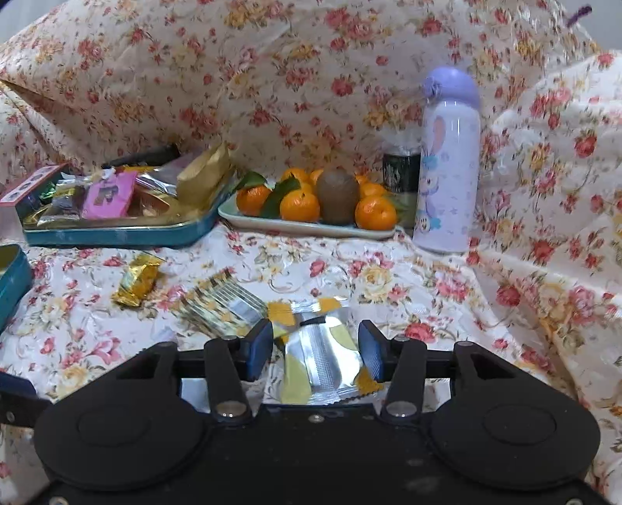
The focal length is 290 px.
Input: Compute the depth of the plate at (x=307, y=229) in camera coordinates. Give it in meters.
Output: 0.282
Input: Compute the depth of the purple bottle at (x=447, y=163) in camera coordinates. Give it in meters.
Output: 0.252
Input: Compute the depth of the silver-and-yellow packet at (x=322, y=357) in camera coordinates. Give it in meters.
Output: 0.126
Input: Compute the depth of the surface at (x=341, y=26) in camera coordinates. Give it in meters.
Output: 0.257
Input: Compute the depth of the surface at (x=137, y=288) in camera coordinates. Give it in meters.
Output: 0.190
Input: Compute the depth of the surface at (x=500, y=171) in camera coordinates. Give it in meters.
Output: 0.262
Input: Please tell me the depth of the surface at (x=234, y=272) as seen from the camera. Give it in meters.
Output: 0.235
